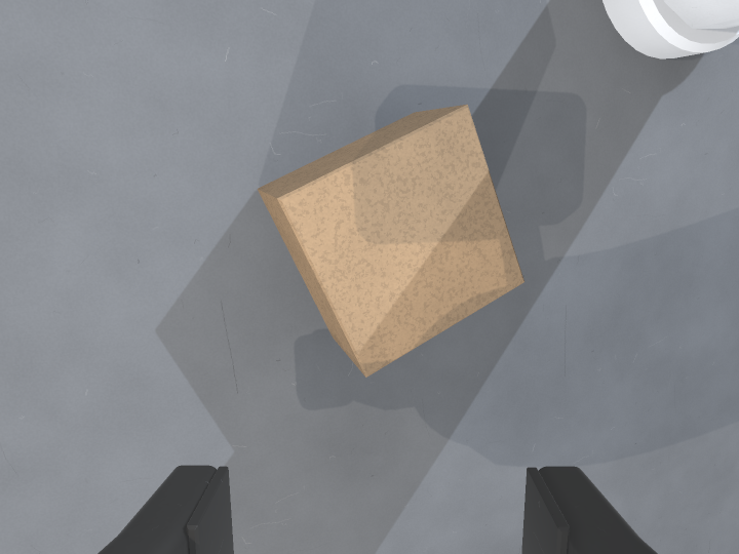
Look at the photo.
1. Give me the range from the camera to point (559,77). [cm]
21.9 cm
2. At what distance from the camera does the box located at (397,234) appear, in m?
0.163 m
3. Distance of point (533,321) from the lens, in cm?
24.5 cm
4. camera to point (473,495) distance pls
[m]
0.257 m
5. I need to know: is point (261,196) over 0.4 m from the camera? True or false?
false
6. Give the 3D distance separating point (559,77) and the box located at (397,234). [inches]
4.6 in
